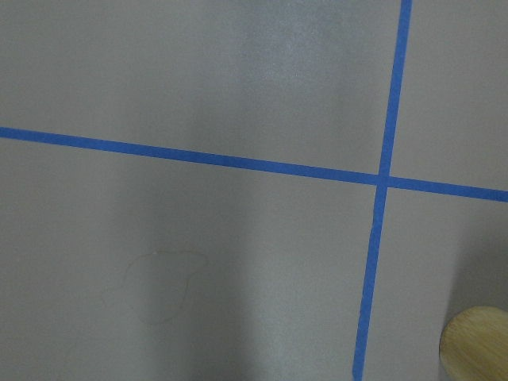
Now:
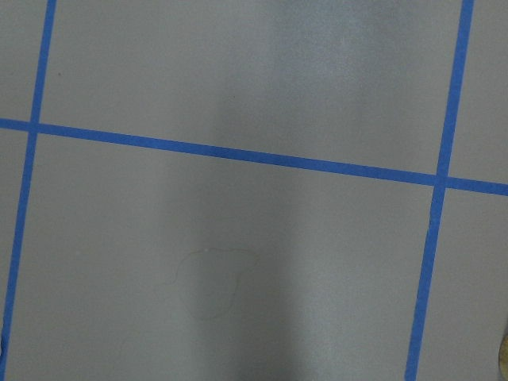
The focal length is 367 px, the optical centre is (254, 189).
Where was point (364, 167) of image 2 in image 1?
[311, 168]
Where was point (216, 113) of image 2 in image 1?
[163, 114]
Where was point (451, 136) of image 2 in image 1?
[391, 137]
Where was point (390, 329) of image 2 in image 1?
[337, 325]
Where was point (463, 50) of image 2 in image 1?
[401, 55]
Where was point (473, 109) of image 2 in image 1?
[411, 112]
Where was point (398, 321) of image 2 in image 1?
[345, 318]
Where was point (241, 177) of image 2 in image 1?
[190, 178]
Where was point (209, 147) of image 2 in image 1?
[157, 148]
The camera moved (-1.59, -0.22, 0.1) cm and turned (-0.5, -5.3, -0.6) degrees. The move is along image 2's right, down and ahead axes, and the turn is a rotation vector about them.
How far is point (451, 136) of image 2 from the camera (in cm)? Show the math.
Match in image 1: (391, 137)
Lens distortion: small
Corrected for the turn = (391, 137) rotated by (0.5, 5.3, 0.6) degrees = (432, 133)
Parallax in x = 432 − 451 = -19 px
Pixels from centre = 432 − 254 = 178 px
Depth = (focal length × move right − pixels from centre × move ahead) ÷ parallax = (367 × (-1.59) − 178 × 0.1) ÷ (-19) = (-583.53 − 17.8) ÷ (-19) = -601.33 ÷ (-19) = 31.6 cm
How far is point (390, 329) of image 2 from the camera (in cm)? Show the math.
Match in image 1: (337, 325)
Lens distortion: small
Corrected for the turn = (337, 325) rotated by (0.5, 5.3, 0.6) degrees = (372, 326)
Parallax in x = 372 − 390 = -18 px
Pixels from centre = 372 − 254 = 118 px
Depth = (focal length × move right − pixels from centre × move ahead) ÷ parallax = (367 × (-1.59) − 118 × 0.1) ÷ (-18) = (-583.53 − 11.8) ÷ (-18) = -595.33 ÷ (-18) = 33.1 cm
